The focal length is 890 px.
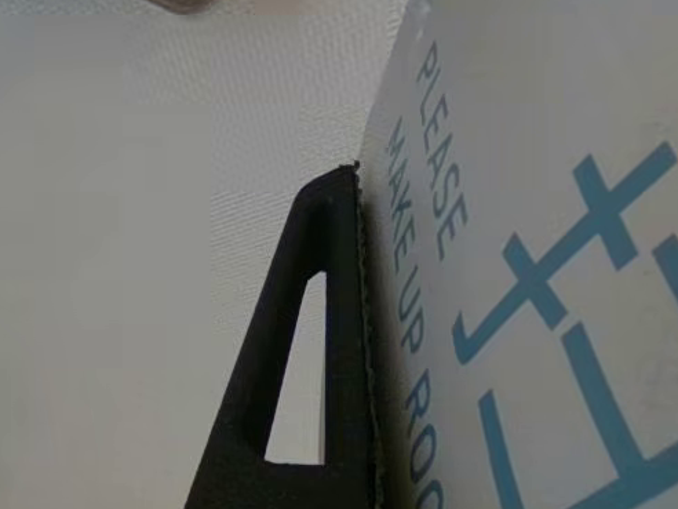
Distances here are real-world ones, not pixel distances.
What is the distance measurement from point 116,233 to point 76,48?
2.30 inches

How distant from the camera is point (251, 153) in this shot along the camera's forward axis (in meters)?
0.20

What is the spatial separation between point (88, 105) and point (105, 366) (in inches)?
4.27

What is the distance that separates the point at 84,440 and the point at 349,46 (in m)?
0.20

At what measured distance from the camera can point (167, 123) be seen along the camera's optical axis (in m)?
0.20

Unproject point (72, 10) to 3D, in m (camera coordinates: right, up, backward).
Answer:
(-0.056, 0.051, -0.184)

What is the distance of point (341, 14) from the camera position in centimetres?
17.3

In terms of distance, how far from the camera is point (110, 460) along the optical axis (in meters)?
0.33

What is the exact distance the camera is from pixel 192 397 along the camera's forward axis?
0.29 meters

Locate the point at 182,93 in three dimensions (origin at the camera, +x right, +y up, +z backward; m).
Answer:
(-0.035, 0.036, -0.196)

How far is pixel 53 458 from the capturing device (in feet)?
1.10

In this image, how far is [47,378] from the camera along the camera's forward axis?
0.965 ft

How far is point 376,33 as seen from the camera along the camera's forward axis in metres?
0.18

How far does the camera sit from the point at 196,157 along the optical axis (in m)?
0.21

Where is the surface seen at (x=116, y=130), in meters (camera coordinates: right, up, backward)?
(-0.053, 0.029, -0.208)
